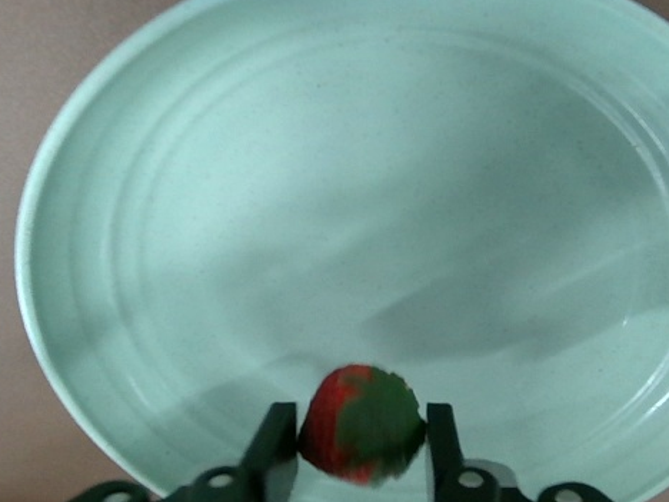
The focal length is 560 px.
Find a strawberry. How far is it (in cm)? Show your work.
Location: (363, 429)
Endpoints: (345, 479), (385, 372)
Size in pixels = sqrt((385 - 345)**2 + (479 - 372)**2) = 114 px
True size ~ 2.9 cm
Distance = focal length * true size / size in pixels = 560 * 2.9 / 114 = 14.2 cm
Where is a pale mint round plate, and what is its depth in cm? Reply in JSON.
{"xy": [449, 168], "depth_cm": 14.2}
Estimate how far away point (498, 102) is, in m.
0.13
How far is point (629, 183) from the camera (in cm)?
14.1
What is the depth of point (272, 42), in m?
0.12
